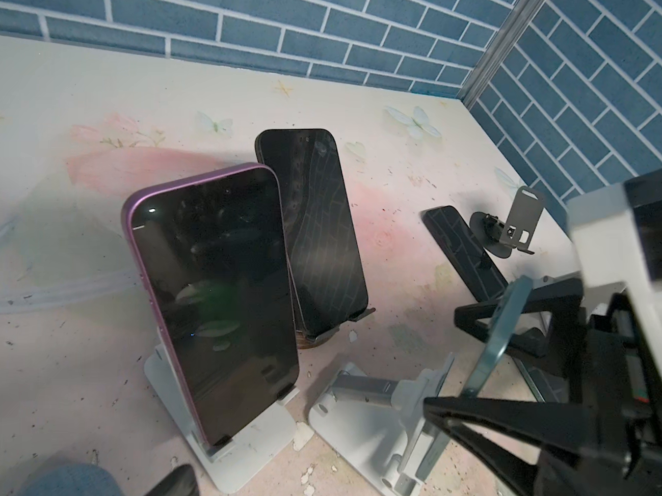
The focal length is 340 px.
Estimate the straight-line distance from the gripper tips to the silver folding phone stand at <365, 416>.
22 cm

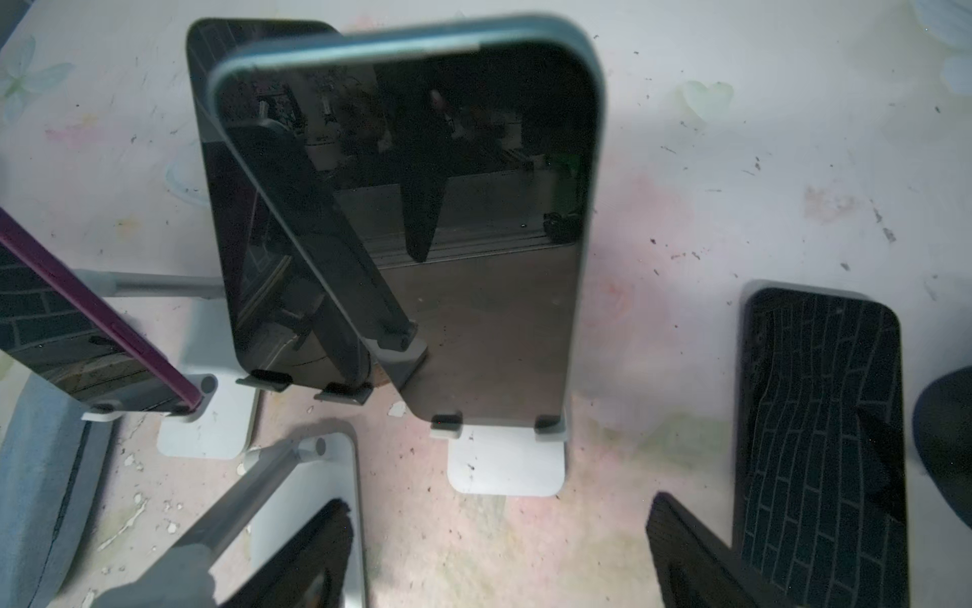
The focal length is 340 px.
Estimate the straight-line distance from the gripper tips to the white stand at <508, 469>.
11 cm

